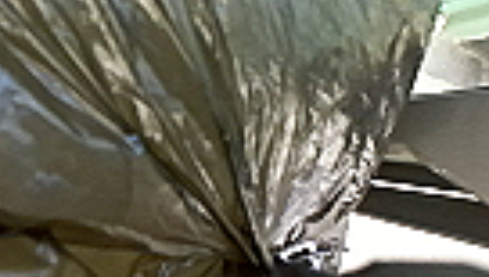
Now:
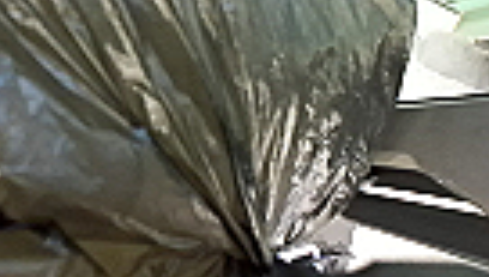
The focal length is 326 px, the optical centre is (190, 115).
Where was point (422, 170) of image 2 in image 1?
[426, 164]
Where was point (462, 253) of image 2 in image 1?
[467, 241]
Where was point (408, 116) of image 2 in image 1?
[412, 113]
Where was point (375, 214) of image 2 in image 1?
[383, 206]
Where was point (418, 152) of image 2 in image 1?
[423, 147]
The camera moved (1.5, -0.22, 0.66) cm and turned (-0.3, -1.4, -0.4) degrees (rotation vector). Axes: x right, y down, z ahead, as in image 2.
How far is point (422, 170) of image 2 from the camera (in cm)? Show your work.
In image 1: (426, 164)
Lens distortion: small
Corrected for the turn = (426, 164) rotated by (0.3, 1.4, 0.4) degrees = (438, 165)
Shift in x = 438 - 422 = 16 px
Pixels from centre = 438 - 190 = 248 px
Depth = (focal length * move right - pixels from centre * move ahead) / shift = (326 * 1.5 - 248 * 0.66) / 16 = (489 - 163.68) / 16 = 325.32 / 16 = 20.3 cm
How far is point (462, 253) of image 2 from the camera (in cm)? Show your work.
In image 1: (467, 241)
Lens distortion: small
Corrected for the turn = (467, 241) rotated by (0.3, 1.4, 0.4) degrees = (480, 244)
Shift in x = 480 - 462 = 18 px
Pixels from centre = 480 - 190 = 290 px
Depth = (focal length * move right - pixels from centre * move ahead) / shift = (326 * 1.5 - 290 * 0.66) / 18 = (489 - 191.4) / 18 = 297.6 / 18 = 16.5 cm
